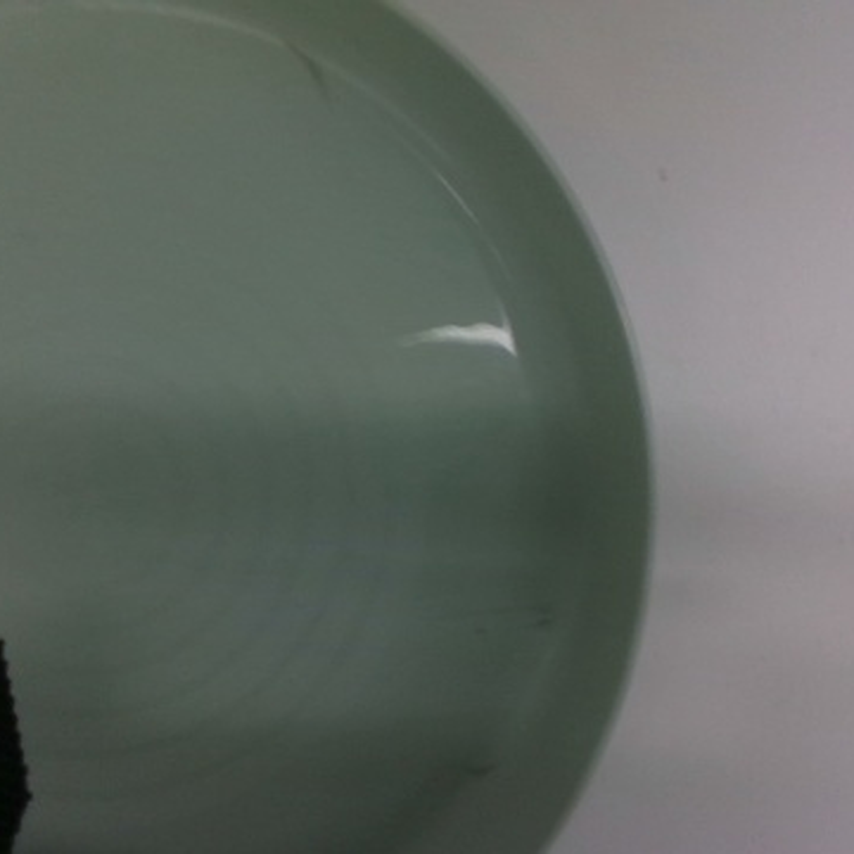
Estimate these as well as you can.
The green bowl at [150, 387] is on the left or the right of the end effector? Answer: Left
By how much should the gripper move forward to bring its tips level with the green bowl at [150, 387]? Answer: Around 3.1 in
